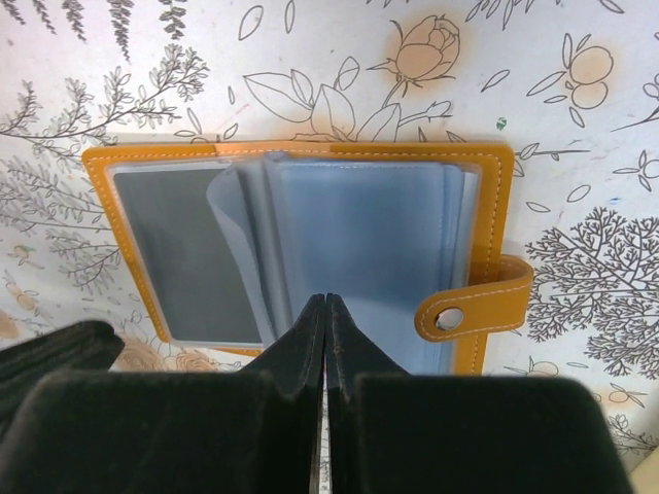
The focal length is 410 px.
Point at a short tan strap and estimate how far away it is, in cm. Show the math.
Location: (488, 308)
Endpoints: (425, 339), (532, 279)
Apparent span = sqrt((532 - 425)**2 + (339 - 279)**2) = 123 px
Actual span ~ 3.9 cm
Depth = focal length * actual span / apparent span = 410 * 3.9 / 123 = 13.0 cm
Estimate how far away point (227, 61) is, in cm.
13.5
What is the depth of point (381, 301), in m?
0.157
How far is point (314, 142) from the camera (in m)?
0.141
